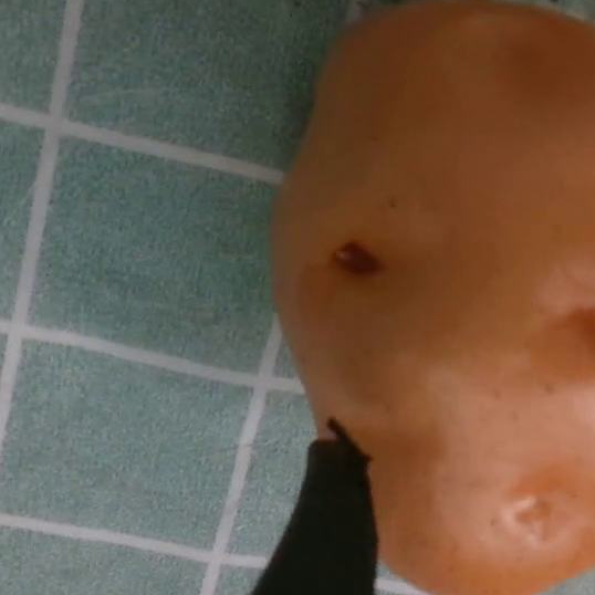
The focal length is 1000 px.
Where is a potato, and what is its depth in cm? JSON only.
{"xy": [498, 295], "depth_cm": 13.0}
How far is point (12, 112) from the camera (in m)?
0.176
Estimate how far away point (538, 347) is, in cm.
13.0
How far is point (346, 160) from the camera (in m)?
0.143
